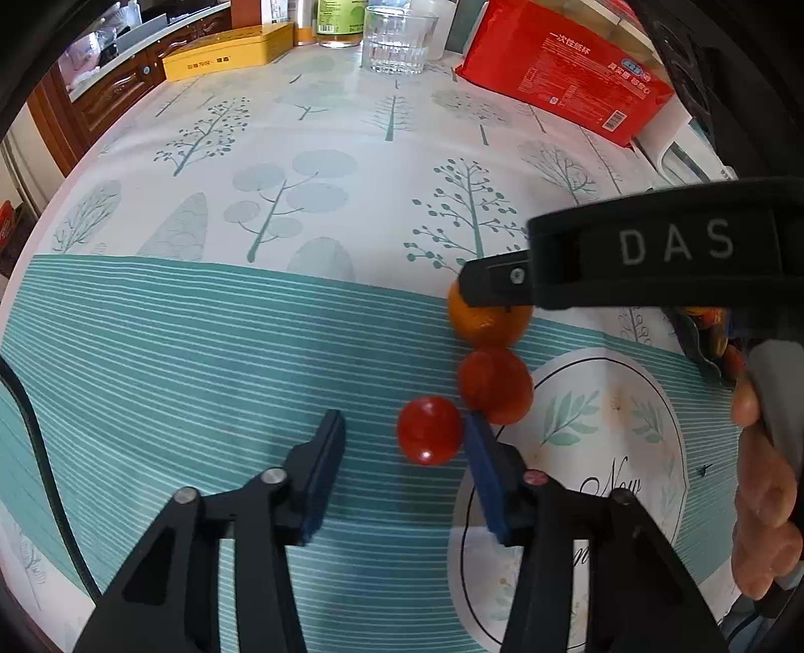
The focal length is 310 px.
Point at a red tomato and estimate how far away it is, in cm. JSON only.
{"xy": [428, 422], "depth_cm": 11.2}
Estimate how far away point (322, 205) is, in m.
0.17
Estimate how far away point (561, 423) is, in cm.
14.5
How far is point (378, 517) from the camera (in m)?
0.12
